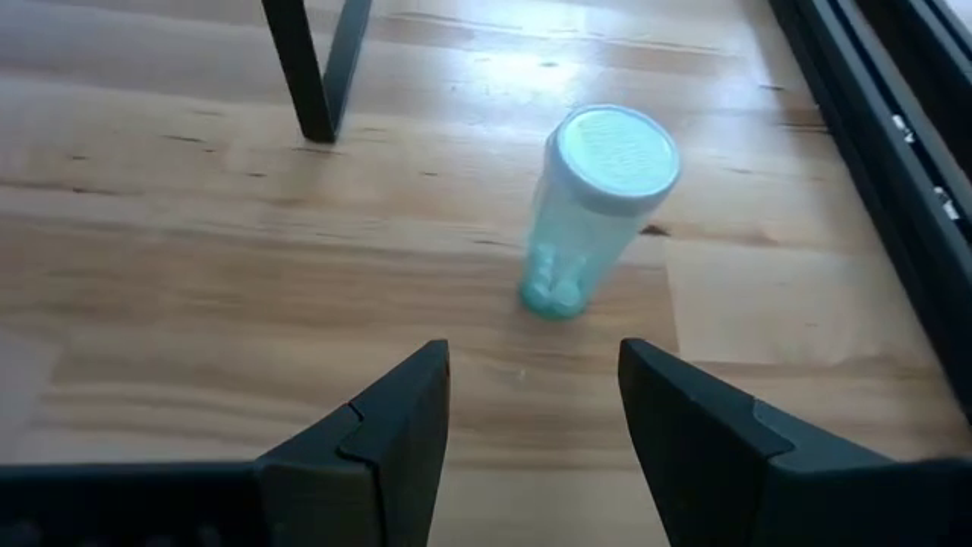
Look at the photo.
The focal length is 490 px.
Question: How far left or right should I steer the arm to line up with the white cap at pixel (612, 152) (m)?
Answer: I need to move sideways to line up with the white cap at pixel (612, 152), and the move is 0.014 m right.

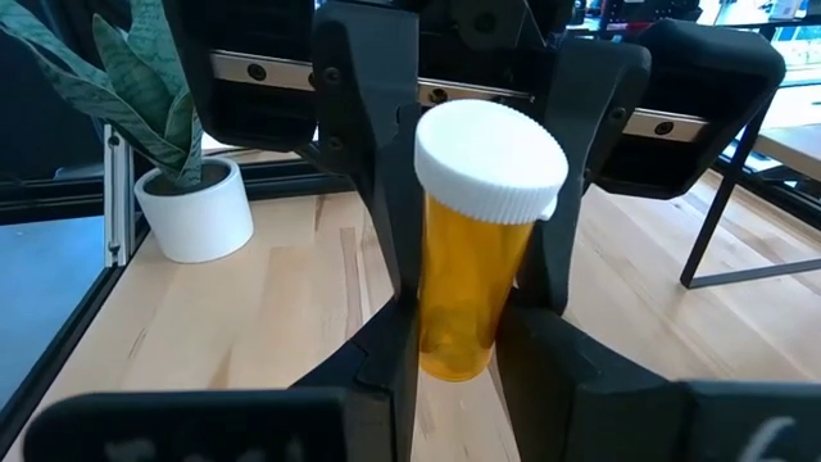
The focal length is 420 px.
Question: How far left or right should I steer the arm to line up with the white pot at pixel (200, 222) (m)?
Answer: I need to move sideways to line up with the white pot at pixel (200, 222), and the move is 0.223 m left.

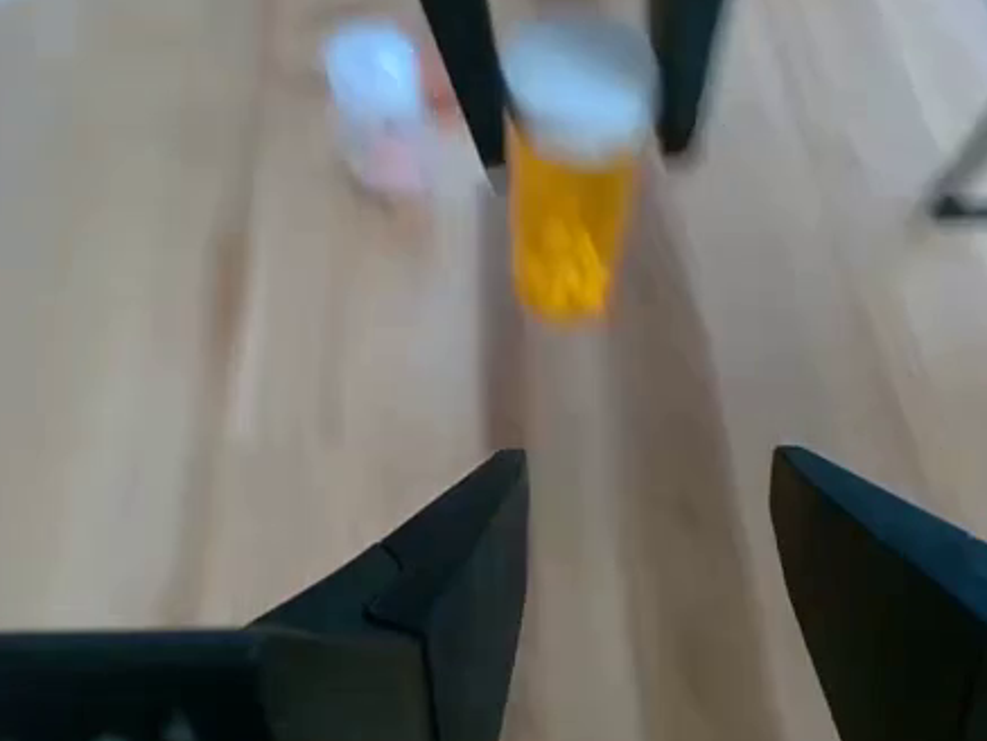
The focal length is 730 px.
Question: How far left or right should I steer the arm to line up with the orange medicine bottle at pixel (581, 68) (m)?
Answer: I need to move sideways to line up with the orange medicine bottle at pixel (581, 68), and the move is 0.013 m left.

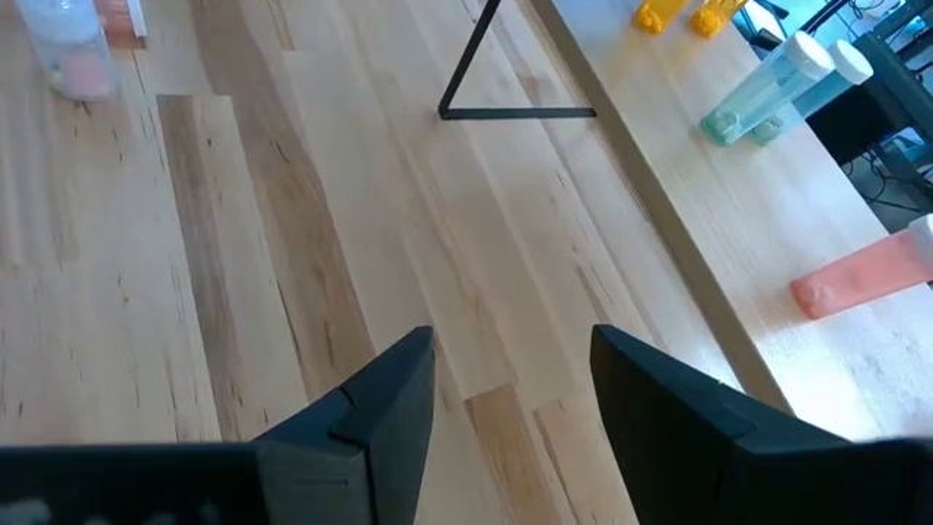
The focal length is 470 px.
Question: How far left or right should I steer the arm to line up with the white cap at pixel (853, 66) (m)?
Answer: I need to move sideways to line up with the white cap at pixel (853, 66), and the move is 0.191 m right.

